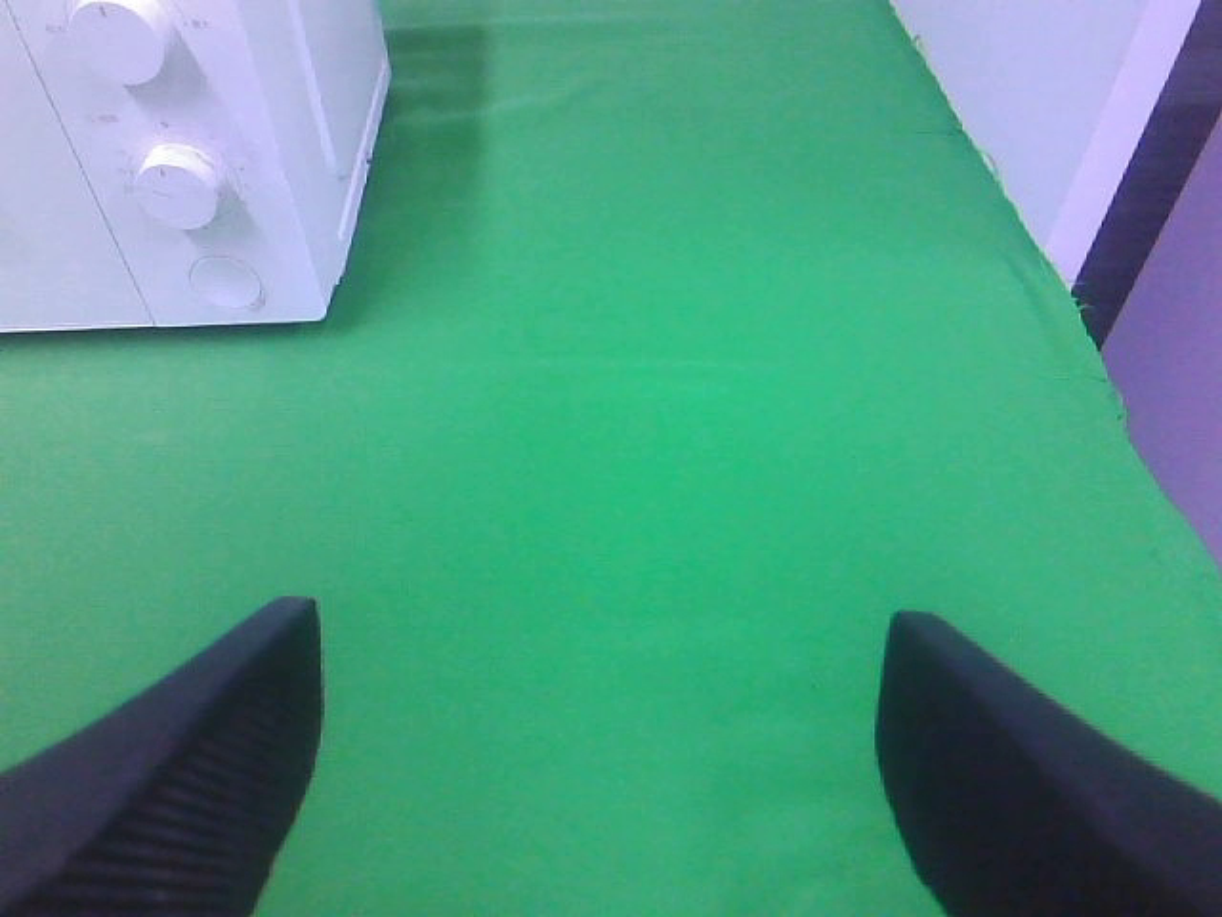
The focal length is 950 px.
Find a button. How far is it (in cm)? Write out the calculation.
Position in the image: (226, 283)
Opposite edges: (191, 282), (260, 282)
Size in the image = 260 - 191 = 69 px
Actual size ≈ 3.5 cm
Distance from the camera = focal length * actual size / size in the image = 950 * 3.5 / 69 = 48.2 cm
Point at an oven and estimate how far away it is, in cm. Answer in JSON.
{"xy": [287, 115], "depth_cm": 46.7}
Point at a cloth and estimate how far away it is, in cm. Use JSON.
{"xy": [650, 421], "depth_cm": 48.2}
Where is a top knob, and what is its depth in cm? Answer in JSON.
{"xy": [119, 29], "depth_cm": 39.0}
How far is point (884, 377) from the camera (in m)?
0.50
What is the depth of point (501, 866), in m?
0.34
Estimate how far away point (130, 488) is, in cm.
45.9
